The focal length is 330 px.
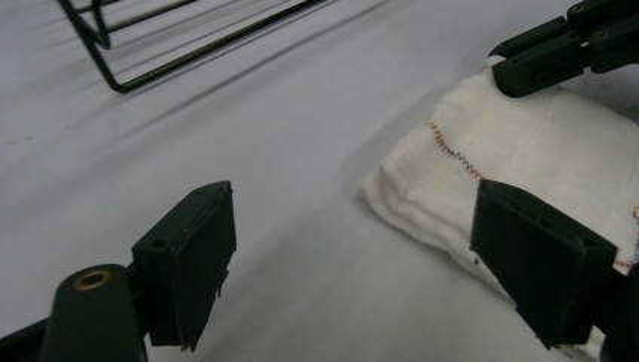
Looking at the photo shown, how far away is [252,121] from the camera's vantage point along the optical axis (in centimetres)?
16.8

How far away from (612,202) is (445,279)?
0.094 m

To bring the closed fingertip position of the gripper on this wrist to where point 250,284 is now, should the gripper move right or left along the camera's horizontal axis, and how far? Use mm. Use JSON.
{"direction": "left", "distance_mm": 37}

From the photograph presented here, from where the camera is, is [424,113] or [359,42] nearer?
[424,113]

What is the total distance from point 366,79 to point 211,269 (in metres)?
0.152

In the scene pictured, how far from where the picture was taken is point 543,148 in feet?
0.548

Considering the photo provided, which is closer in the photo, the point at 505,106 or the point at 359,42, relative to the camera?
the point at 505,106

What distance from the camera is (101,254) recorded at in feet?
0.412

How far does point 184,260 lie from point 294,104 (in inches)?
4.95

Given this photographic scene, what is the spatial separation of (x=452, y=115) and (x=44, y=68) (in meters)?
0.208

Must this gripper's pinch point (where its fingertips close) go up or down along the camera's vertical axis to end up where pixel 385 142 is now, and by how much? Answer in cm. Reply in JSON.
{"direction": "up", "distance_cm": 2.8}

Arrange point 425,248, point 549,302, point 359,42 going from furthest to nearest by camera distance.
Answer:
point 359,42 → point 425,248 → point 549,302

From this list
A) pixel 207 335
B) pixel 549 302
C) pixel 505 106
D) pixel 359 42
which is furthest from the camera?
pixel 359 42

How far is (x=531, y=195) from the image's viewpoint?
82 millimetres

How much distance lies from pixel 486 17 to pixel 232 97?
20.6cm

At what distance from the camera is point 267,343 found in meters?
0.118

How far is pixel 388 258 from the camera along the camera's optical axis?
5.55 inches

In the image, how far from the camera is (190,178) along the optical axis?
0.147 m

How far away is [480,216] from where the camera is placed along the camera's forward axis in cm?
8.9

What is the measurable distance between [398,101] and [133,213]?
0.147 meters

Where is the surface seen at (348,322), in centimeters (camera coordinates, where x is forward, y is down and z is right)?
(12.6, 5.4, 1.1)

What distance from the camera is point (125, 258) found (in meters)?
0.126

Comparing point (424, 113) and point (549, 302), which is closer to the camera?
point (549, 302)

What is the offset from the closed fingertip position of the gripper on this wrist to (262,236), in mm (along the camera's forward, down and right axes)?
(25, 16, -34)

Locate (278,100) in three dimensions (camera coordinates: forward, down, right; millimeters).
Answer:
(177, -44, -23)

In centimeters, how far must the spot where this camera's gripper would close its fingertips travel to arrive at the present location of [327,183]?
4.3

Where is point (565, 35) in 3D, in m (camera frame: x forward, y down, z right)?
(0.168, -0.075, 0.127)
